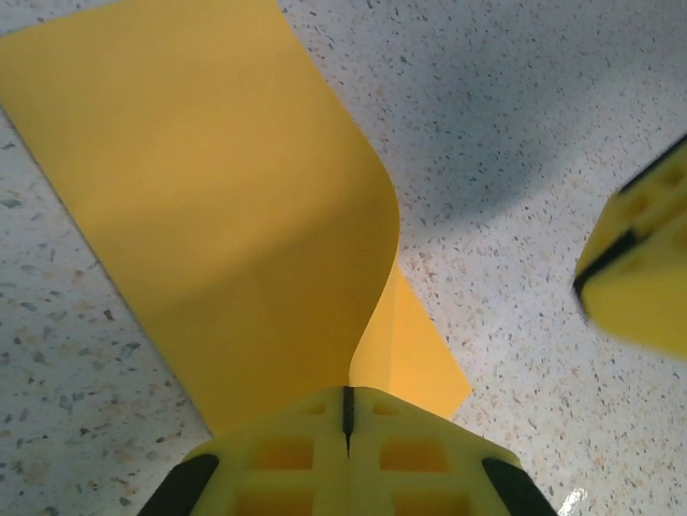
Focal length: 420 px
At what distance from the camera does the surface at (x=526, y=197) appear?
225 millimetres, roughly.
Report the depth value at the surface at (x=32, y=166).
125 millimetres or so.
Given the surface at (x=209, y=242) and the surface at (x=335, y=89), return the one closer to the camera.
I'd say the surface at (x=209, y=242).
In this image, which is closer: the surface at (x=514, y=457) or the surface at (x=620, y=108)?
It's the surface at (x=514, y=457).
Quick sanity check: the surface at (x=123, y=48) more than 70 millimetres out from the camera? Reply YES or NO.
YES
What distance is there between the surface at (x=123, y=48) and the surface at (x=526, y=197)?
Approximately 197 millimetres.
